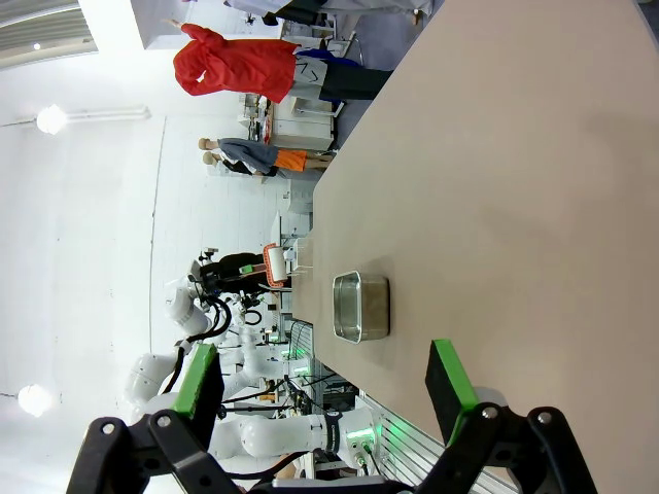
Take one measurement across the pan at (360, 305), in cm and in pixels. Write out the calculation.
Real span ~ 11.4 cm
Opposite edges: (361, 273), (361, 342)
Apparent span = 342 - 273 = 69 px
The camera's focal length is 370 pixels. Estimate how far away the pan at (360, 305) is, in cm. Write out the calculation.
Depth = focal length * real span / apparent span = 370 * 11.4 / 69 = 61.1 cm
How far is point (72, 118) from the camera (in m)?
4.470
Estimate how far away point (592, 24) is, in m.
0.204
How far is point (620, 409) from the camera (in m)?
0.191
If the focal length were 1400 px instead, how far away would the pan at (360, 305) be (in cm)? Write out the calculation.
Depth = focal length * real span / apparent span = 1400 * 11.4 / 69 = 231.3 cm
